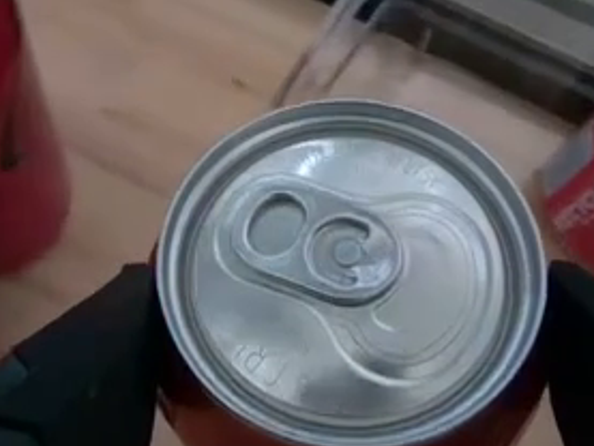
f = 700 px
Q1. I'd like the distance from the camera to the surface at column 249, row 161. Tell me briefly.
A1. 10.6 cm from the camera.

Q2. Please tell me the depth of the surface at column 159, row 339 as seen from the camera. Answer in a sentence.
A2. It's about 9.6 cm away.

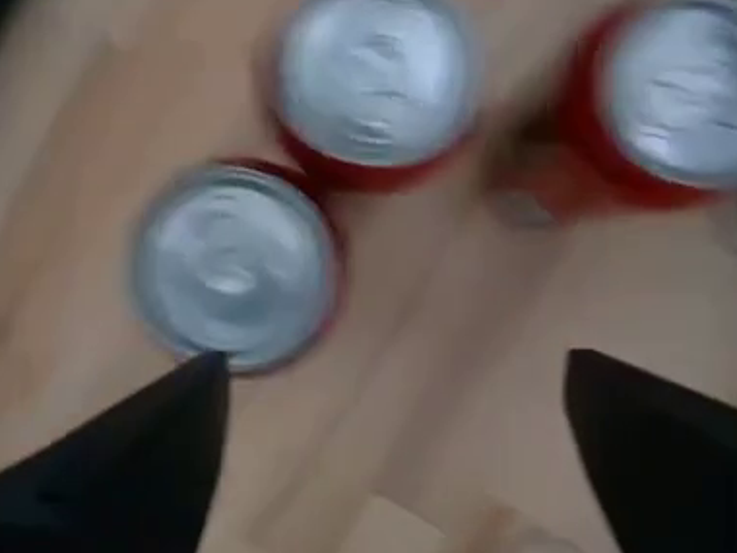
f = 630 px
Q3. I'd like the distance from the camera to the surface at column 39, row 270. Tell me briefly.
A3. 27.6 cm from the camera.

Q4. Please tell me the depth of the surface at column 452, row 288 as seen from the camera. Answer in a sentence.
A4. It's about 28.9 cm away.

